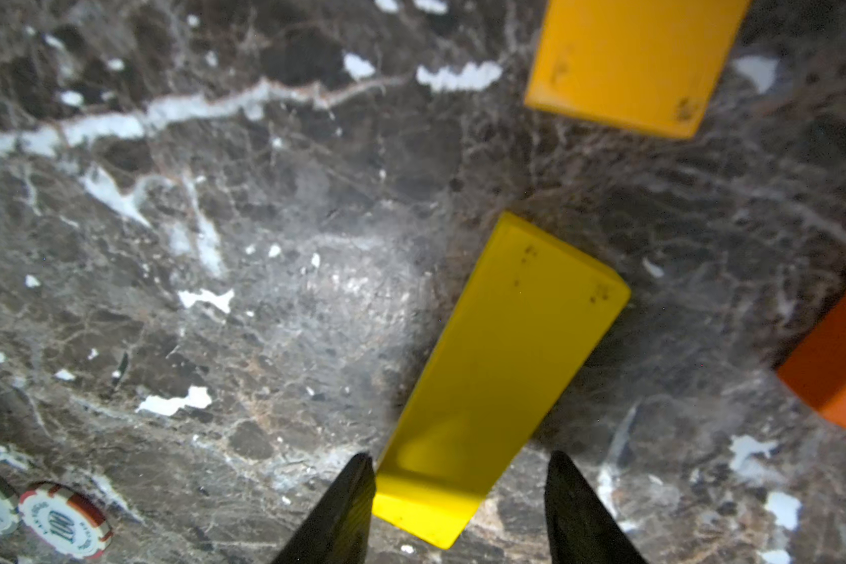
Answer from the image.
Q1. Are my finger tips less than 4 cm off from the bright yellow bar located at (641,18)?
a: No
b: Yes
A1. a

